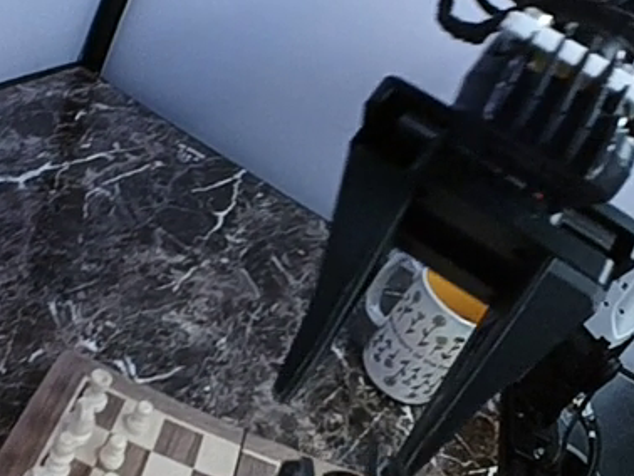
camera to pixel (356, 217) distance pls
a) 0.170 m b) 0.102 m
a
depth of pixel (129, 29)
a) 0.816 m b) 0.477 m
a
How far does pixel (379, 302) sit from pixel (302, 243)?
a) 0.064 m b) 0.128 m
b
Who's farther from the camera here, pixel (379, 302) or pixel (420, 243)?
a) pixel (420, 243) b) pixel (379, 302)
b
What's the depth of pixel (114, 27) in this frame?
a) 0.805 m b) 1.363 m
a
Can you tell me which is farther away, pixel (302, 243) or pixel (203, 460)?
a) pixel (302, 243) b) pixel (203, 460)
a
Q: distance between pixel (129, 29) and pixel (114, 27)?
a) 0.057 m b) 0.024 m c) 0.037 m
b
